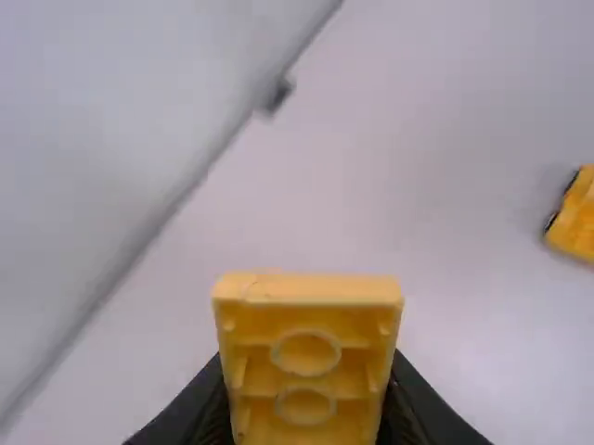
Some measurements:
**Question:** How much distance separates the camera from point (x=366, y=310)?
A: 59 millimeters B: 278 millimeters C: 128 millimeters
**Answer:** A

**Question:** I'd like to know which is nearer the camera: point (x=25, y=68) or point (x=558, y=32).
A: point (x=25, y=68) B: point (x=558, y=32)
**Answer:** A

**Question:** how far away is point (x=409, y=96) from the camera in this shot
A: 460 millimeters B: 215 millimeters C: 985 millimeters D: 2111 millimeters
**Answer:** A

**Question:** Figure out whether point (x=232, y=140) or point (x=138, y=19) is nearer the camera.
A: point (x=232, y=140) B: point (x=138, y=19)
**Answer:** B

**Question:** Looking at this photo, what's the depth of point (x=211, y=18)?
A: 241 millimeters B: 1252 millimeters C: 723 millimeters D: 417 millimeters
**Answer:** D

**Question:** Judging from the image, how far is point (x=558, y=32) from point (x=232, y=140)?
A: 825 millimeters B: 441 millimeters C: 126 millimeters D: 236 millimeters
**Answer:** B

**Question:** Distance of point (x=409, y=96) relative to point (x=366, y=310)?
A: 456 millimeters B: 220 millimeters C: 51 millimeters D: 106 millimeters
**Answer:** A

